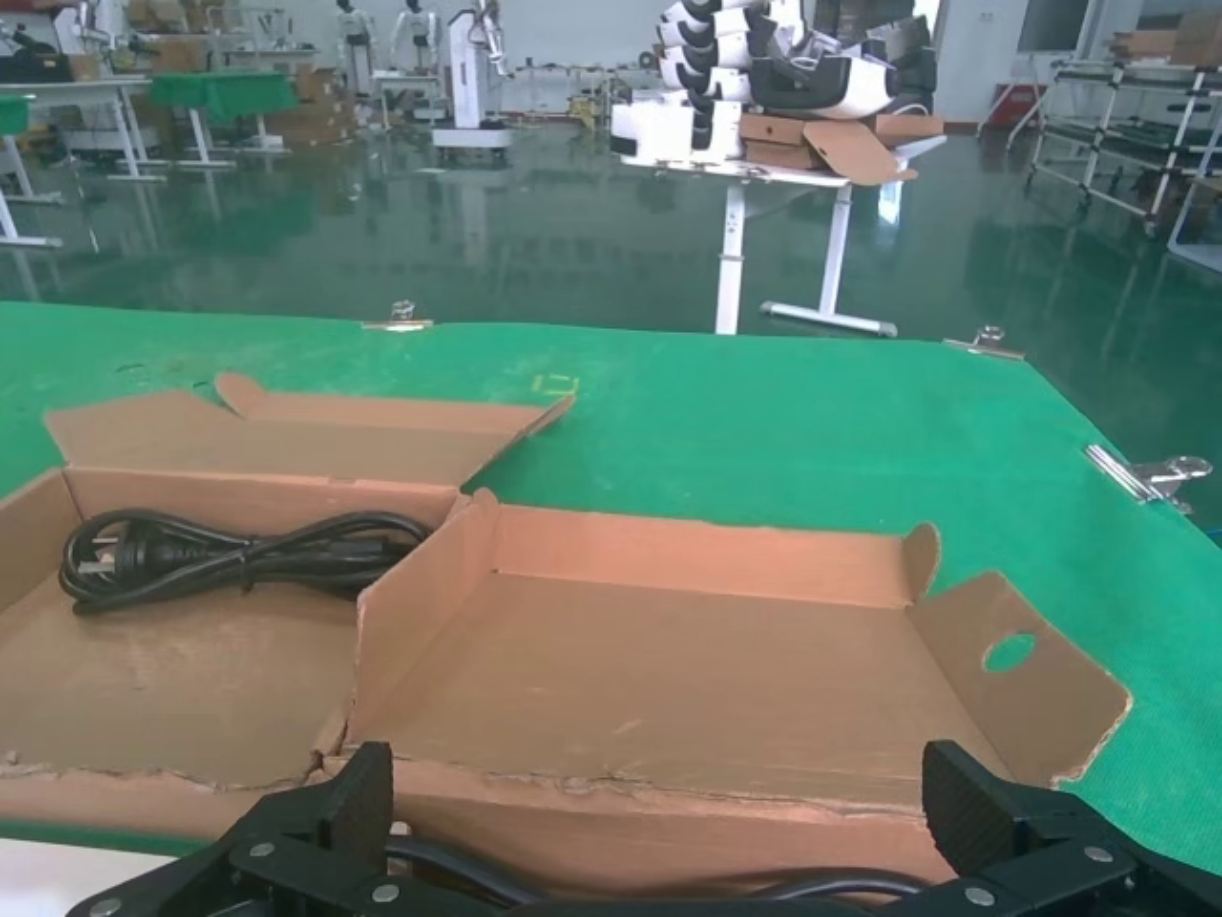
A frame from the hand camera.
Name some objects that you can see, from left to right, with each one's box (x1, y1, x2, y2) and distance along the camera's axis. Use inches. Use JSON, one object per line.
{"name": "open cardboard box", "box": [0, 374, 569, 837], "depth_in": 13.2}
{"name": "green covered table", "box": [0, 304, 1222, 871], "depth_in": 22.7}
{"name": "white folding table", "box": [0, 76, 164, 181], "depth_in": 167.5}
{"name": "black power cable", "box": [59, 508, 432, 615], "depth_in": 14.9}
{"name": "green covered table", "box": [149, 71, 298, 168], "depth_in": 178.1}
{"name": "open cardboard box", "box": [327, 491, 1130, 894], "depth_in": 12.0}
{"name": "white robot", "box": [336, 0, 376, 97], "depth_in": 197.7}
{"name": "silver metal clip", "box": [363, 300, 433, 332], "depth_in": 31.8}
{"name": "white folding table", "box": [372, 71, 443, 132], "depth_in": 197.8}
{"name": "black power cable", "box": [386, 835, 930, 907], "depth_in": 9.0}
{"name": "white robot", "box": [433, 0, 514, 157], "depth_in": 186.3}
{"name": "white folding table", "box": [621, 136, 945, 338], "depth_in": 71.1}
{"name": "silver metal clip", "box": [943, 327, 1025, 361], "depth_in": 30.0}
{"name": "metal shelf rack", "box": [1027, 61, 1222, 237], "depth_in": 153.4}
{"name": "silver metal clip", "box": [1086, 445, 1214, 514], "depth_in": 19.7}

